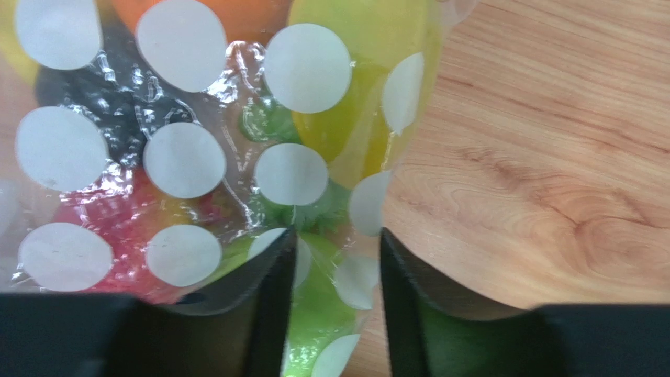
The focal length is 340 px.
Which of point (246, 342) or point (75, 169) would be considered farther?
point (75, 169)

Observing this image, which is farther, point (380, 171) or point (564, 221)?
point (564, 221)

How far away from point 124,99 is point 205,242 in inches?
2.58

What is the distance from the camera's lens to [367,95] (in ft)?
0.449

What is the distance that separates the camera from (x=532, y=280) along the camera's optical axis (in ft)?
0.709

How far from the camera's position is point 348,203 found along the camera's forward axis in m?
0.150

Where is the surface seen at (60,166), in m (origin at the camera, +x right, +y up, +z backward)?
(-0.111, 0.010, -0.134)

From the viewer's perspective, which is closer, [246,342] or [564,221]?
[246,342]

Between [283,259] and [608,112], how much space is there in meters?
0.206

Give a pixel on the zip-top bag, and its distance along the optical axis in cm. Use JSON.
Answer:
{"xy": [197, 156], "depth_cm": 13.9}

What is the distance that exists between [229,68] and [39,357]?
0.118m

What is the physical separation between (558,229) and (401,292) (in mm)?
169

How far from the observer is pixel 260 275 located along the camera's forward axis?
0.091m

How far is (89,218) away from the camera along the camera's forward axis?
0.464 ft

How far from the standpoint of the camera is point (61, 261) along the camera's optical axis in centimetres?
14.5

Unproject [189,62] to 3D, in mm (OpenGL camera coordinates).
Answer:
(-57, 49, -127)

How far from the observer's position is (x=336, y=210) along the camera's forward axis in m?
0.150

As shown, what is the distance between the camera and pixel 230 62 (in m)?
0.128
